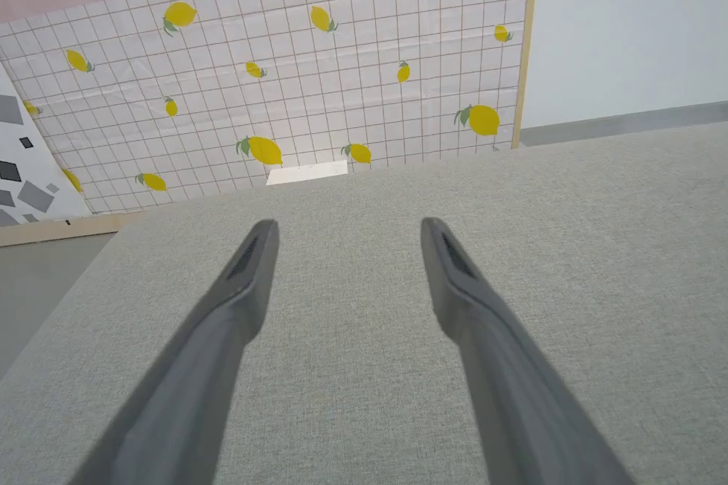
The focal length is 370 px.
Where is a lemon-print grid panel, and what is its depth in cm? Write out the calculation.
Position in the image: (306, 83)
Edges: (32, 116), (523, 36)
Span in pixels = √((523 - 32)² + (116 - 36)²) = 497 px
True span ≈ 123.8 cm
Depth = focal length · true span / span in pixels = 370 · 123.8 / 497 = 92.2 cm
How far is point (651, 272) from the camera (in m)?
0.27
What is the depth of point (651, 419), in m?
0.19
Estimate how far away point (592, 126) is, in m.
1.15
